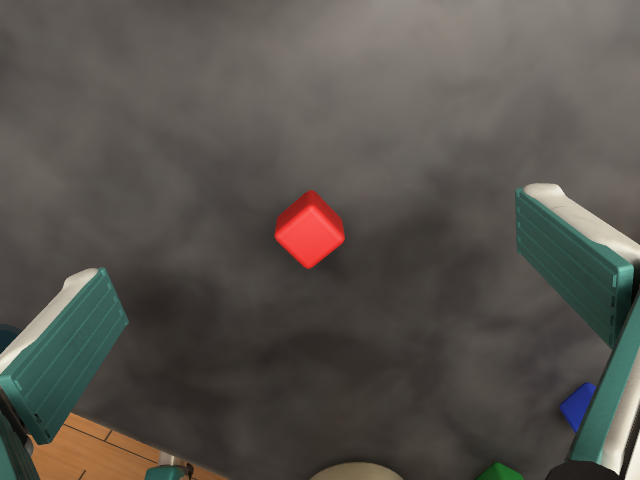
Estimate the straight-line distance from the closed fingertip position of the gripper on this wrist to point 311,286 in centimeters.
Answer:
5.7

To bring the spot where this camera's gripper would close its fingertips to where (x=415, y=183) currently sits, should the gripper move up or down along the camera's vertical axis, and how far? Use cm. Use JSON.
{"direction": "up", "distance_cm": 3.1}

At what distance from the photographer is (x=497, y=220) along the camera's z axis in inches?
8.44

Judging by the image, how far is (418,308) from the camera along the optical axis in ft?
0.765

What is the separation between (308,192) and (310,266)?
0.031 metres

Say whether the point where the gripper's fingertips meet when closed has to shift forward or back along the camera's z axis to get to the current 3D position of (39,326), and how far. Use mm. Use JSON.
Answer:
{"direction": "back", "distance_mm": 34}

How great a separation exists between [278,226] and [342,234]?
0.086 ft

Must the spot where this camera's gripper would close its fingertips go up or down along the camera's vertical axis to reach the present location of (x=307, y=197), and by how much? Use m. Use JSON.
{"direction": "up", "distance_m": 0.024}

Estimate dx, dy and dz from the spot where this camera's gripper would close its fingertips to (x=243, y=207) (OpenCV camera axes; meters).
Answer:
(-0.030, -0.021, 0.037)

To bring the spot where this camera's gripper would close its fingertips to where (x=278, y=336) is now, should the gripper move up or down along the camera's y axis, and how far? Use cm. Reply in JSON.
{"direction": "down", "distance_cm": 4.2}

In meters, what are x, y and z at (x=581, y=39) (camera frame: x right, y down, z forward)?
(0.100, -0.076, 0.183)

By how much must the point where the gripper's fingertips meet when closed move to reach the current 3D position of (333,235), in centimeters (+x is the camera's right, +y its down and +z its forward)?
(0.9, -0.8, 2.0)

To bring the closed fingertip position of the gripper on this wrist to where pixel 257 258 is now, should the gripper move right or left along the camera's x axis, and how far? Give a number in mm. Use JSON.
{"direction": "left", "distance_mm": 25}

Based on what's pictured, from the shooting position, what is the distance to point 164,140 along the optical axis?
0.645 feet

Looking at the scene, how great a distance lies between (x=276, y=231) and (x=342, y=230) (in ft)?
0.089

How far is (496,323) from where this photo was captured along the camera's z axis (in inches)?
9.36

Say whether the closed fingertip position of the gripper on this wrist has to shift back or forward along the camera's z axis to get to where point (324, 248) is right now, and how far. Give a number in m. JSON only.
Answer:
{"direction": "forward", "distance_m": 0.022}

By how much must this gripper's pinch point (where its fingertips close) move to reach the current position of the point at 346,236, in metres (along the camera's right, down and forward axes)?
(0.015, -0.008, 0.044)

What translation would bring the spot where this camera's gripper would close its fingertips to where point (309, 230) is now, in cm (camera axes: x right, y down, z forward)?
(-0.1, -1.0, 1.8)

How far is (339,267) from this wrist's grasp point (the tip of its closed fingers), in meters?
0.052
